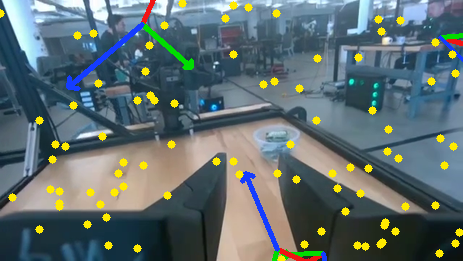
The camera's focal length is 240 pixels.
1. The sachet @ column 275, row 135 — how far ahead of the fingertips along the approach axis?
409 millimeters
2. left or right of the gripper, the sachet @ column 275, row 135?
right
